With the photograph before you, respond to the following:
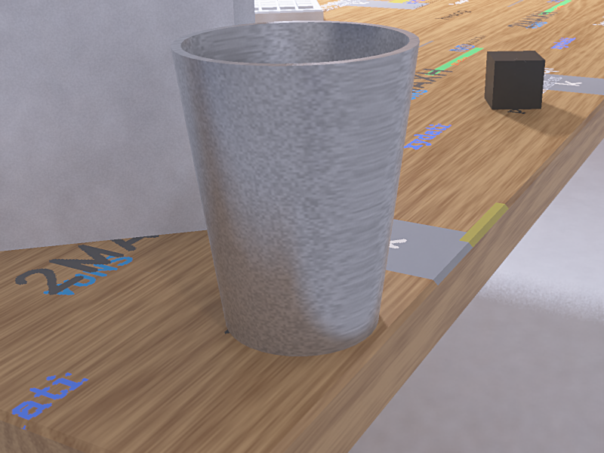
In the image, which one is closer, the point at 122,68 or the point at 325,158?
the point at 325,158

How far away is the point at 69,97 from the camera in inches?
13.59

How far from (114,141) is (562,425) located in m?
1.497

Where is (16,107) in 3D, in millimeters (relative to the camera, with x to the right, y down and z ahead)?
(-114, -47, 342)

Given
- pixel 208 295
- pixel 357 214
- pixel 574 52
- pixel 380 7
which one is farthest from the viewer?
pixel 380 7

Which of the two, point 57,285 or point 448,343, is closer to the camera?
point 57,285

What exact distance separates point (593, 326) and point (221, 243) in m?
1.907

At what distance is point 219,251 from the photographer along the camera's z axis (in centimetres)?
27.5

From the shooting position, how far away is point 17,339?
29.2cm

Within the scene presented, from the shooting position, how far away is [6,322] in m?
0.304

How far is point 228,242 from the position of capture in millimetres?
267

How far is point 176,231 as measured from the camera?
37.6 cm

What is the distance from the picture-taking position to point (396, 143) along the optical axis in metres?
0.260

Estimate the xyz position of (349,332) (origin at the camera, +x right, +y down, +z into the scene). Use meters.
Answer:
(0.016, 0.034, 0.279)

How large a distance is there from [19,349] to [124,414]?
2.26 inches

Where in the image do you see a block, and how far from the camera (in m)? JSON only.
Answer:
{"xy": [514, 80], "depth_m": 0.549}

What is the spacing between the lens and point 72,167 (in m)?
0.356

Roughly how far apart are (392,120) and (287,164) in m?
0.035
